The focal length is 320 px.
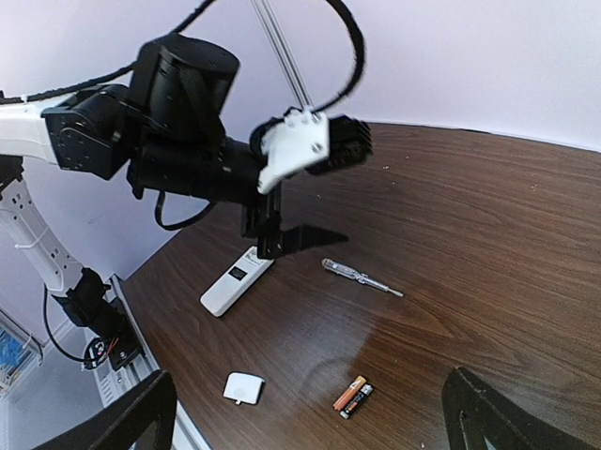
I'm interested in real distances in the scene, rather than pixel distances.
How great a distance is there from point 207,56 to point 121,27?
23.63 inches

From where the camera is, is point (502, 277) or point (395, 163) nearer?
point (502, 277)

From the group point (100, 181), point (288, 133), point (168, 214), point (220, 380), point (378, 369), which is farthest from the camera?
point (168, 214)

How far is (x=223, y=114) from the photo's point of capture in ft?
2.57

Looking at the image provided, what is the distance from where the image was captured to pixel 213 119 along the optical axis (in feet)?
0.69

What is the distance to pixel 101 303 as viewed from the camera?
1.542 feet

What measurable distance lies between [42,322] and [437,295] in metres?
0.83

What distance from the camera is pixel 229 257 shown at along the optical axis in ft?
1.84

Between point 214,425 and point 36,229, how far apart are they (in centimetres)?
37.0

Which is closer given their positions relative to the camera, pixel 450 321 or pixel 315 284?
pixel 450 321

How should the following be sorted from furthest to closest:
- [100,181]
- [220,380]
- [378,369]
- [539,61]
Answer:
[100,181] > [539,61] > [220,380] > [378,369]

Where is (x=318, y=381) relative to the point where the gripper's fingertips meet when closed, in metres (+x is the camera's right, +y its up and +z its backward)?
(0.014, -0.121, -0.233)

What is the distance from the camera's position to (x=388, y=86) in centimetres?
68.2

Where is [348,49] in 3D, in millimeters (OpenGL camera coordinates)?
(106, 421, -688)

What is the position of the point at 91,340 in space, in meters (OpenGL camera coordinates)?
(-0.437, -0.241, -0.521)

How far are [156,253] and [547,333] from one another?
2.418 ft

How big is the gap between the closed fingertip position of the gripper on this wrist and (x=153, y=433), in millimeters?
52

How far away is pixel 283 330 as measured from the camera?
0.40 m

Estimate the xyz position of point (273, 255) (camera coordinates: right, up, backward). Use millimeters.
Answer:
(-27, -28, -280)

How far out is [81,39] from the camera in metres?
0.49

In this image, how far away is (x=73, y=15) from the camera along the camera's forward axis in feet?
1.51

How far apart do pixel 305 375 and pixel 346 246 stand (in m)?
0.20

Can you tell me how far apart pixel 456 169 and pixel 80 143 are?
0.54 meters

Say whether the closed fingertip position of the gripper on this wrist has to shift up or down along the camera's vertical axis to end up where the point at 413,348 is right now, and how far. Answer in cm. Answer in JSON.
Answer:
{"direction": "down", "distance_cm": 8.1}

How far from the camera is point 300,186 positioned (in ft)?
2.15

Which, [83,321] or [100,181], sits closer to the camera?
[83,321]

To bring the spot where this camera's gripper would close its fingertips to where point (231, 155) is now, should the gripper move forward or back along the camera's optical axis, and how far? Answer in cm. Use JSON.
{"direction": "forward", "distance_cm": 15.4}
